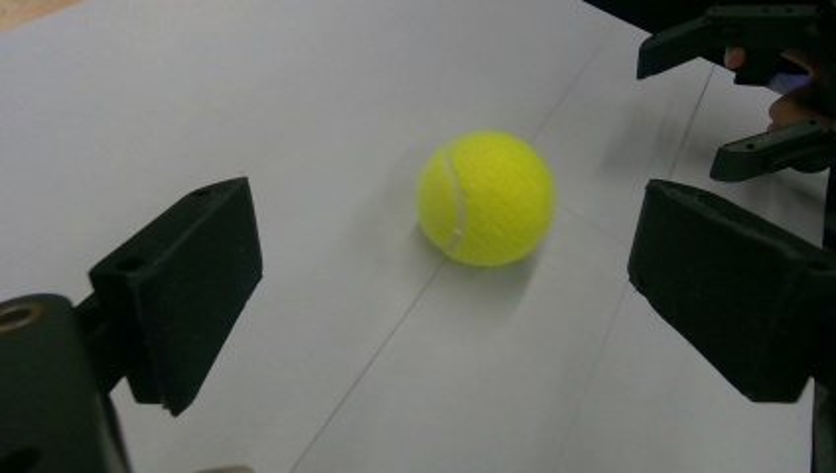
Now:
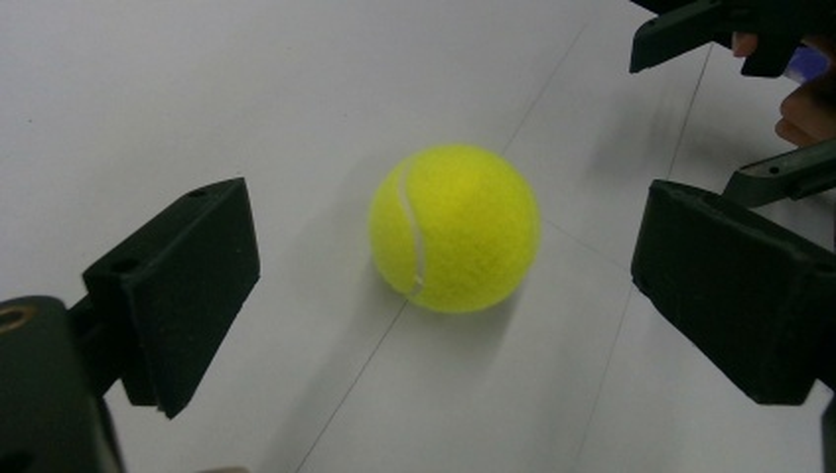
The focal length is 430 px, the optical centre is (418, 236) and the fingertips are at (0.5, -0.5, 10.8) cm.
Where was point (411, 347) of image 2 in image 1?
[447, 298]
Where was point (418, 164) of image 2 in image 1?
[460, 142]
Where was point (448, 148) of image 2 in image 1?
[483, 131]
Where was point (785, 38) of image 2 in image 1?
[769, 51]
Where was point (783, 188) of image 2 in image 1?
[759, 163]
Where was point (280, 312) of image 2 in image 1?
[340, 267]
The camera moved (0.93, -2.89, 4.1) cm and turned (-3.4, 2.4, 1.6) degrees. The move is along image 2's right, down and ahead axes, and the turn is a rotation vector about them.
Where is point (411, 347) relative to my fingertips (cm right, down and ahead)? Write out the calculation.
Same point in image 1: (447, 298)
Lens distortion: small
Without the rotation = (447, 298) rotated by (3.4, -2.4, -1.6) degrees = (430, 271)
Shift in y = 271 - 347 = -76 px
Pixels from centre = 271 - 236 = 35 px
Depth = (focal length · move down - pixels from centre · move ahead) / shift = (430 · (-2.89) - 35 · 4.1) / (-76) = (-1242.7 - 143.5) / (-76) = -1386.2 / (-76) = 18.2 cm
Right of the camera = (x - centre x) · depth / focal length = (411 - 418) · 18.2 / 430 = -0.3 cm
Down from the camera = (y - centre y) · depth / focal length = (347 - 236) · 18.2 / 430 = 4.7 cm
Offset = (right, down, depth) - fingertips = (-0.3, 4.7, 18.2) - (0.5, -0.5, 10.8) = (-0.8, 5.2, 7.4) cm
Between the fingers? no
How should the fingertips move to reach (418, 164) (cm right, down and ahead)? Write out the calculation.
Same point in image 1: (460, 142)
Lens distortion: small
Without the rotation = (460, 142) rotated by (3.4, -2.4, -1.6) degrees = (439, 114)
Shift in y = 114 - 164 = -50 px
Pixels from centre = 114 - 236 = -122 px
Depth = (focal length · move down - pixels from centre · move ahead) / shift = (430 · (-2.89) - (-122) · 4.1) / (-50) = (-1242.7 - (-500.2)) / (-50) = -742.5 / (-50) = 14.8 cm
Right of the camera = (x - centre x) · depth / focal length = (418 - 418) · 14.8 / 430 = 0.0 cm
Down from the camera = (y - centre y) · depth / focal length = (164 - 236) · 14.8 / 430 = -2.5 cm
Offset = (right, down, depth) - fingertips = (0.0, -2.5, 14.8) - (0.5, -0.5, 10.8) = (-0.5, -2.0, 4.0) cm
Between the fingers? no
